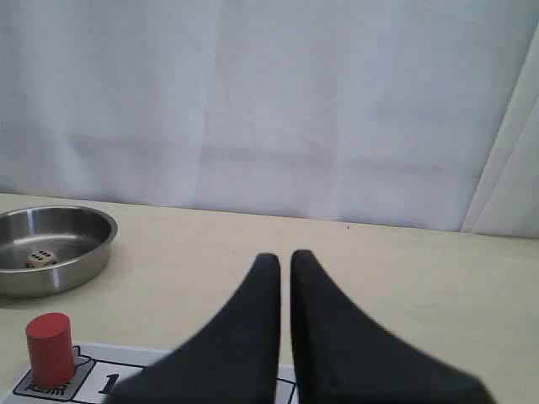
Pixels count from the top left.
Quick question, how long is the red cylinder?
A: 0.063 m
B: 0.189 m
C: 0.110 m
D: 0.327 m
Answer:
A: 0.063 m
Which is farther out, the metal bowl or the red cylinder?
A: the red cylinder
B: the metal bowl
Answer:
B: the metal bowl
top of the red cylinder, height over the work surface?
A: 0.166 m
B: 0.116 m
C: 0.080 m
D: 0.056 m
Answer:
D: 0.056 m
